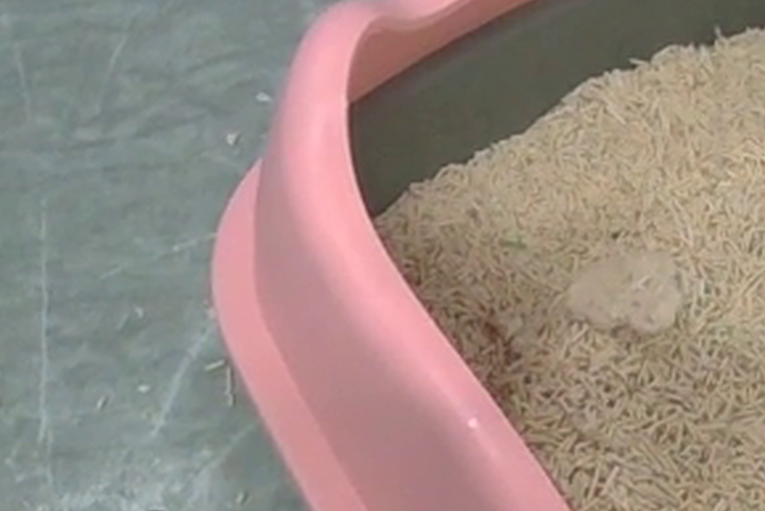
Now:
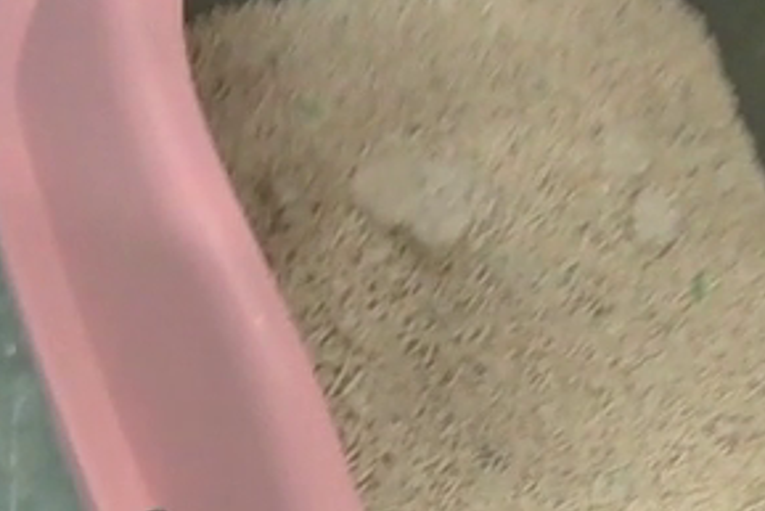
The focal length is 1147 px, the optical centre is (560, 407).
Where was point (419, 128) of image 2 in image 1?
[619, 233]
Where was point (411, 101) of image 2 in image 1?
[606, 212]
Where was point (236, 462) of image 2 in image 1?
out of view
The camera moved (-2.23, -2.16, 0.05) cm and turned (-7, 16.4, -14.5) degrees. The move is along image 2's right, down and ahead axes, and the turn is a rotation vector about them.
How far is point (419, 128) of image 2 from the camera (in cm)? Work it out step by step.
Match in image 1: (619, 233)
Lens distortion: small
Without the rotation = (619, 233) rotated by (7, -16.4, 14.5) degrees = (349, 60)
Parallax in x = 349 − 419 = -70 px
Pixels from centre = 349 − 560 = -211 px
Depth = (focal length × move right − pixels from centre × move ahead) / parallax = (1147 × (-2.23) − (-211) × 0.05) / (-70) = (-2557.81 − (-10.55)) / (-70) = -2547.26 / (-70) = 36.4 cm
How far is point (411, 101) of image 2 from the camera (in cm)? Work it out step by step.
Match in image 1: (606, 212)
Lens distortion: small
Without the rotation = (606, 212) rotated by (7, -16.4, 14.5) degrees = (341, 34)
Parallax in x = 341 − 411 = -70 px
Pixels from centre = 341 − 560 = -219 px
Depth = (focal length × move right − pixels from centre × move ahead) / parallax = (1147 × (-2.23) − (-219) × 0.05) / (-70) = (-2557.81 − (-10.95)) / (-70) = -2546.86 / (-70) = 36.4 cm
